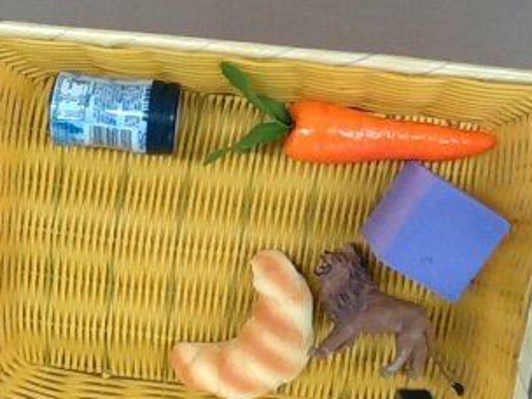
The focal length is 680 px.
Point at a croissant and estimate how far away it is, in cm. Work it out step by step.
Position in the image: (240, 368)
Endpoints: (208, 391), (305, 282)
Span in the image = sqrt((305 - 208)**2 + (391 - 282)**2) = 146 px
Actual span ~ 10.3 cm
Depth = focal length * actual span / span in the image = 680 * 10.3 / 146 = 48.0 cm
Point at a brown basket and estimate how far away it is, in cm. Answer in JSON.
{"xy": [90, 258], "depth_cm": 48.3}
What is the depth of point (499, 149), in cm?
45.9
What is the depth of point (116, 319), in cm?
49.1
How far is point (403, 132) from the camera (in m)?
0.44
